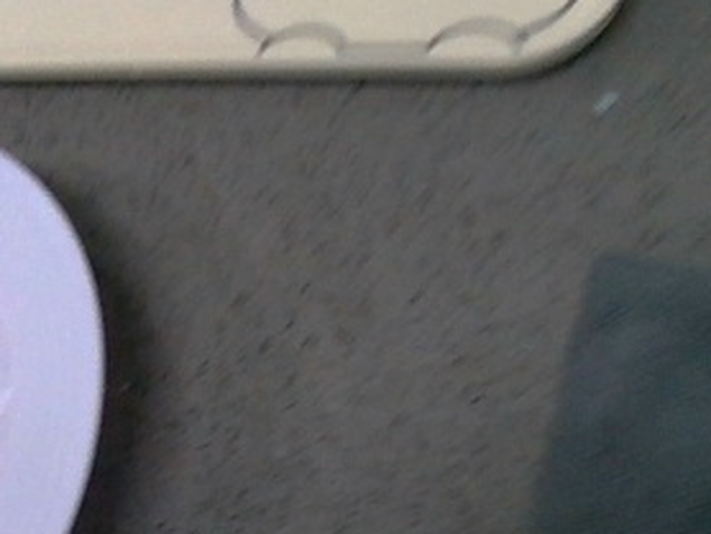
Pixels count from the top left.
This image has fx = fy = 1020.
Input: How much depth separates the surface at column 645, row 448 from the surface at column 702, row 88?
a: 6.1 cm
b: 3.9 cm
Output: a
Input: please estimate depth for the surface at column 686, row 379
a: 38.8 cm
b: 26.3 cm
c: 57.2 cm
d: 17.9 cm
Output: b
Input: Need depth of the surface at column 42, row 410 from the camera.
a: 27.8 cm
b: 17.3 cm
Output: a
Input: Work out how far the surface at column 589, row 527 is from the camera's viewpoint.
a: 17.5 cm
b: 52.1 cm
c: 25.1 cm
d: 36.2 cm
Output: c
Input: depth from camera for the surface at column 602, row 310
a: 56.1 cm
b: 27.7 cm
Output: b
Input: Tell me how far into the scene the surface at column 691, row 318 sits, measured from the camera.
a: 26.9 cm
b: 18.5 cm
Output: a
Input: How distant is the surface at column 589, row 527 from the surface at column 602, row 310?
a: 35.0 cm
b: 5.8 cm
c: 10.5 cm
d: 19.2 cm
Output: b
